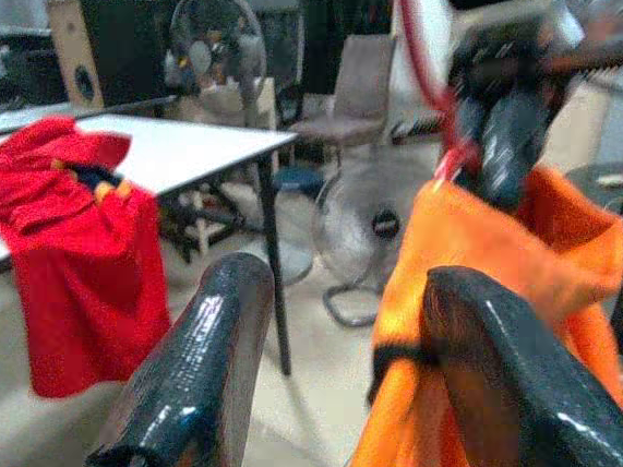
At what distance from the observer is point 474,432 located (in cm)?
7.7

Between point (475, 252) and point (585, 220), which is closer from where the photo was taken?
point (475, 252)

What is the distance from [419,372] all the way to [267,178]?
3.029 ft

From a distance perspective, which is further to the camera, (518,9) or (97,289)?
(97,289)

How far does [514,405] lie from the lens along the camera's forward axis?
6.2cm

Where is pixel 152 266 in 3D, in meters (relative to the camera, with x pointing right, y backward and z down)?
(-0.249, -0.693, 0.052)

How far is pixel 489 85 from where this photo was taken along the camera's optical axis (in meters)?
0.18

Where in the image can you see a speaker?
(92, 62)

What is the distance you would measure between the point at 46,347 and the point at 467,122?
0.62 meters

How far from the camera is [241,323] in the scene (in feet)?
0.24

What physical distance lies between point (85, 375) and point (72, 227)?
0.731 feet

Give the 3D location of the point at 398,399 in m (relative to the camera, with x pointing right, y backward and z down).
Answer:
(0.018, -0.091, 0.034)

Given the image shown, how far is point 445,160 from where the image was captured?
148mm

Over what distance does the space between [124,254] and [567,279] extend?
60.3 centimetres

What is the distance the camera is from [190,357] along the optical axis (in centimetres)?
6.2

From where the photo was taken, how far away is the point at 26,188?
600 mm

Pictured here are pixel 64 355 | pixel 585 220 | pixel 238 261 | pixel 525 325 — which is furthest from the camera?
pixel 64 355

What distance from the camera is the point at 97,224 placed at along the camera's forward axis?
0.62 meters
